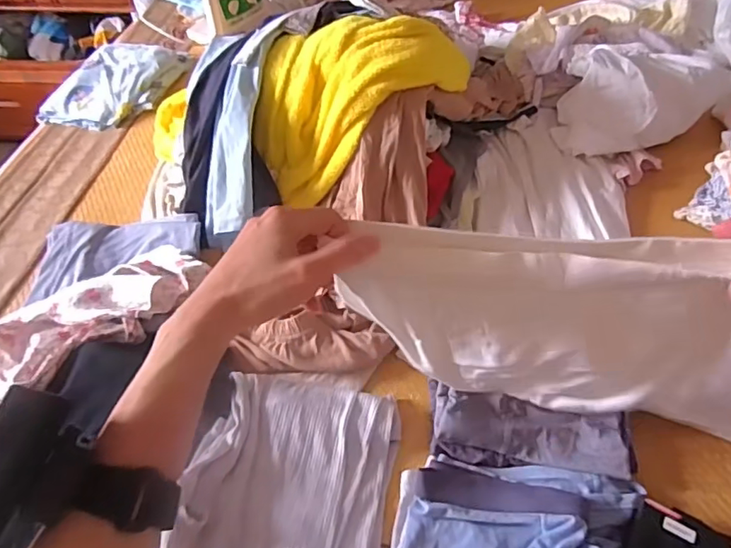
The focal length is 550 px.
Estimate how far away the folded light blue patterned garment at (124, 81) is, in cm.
106.8
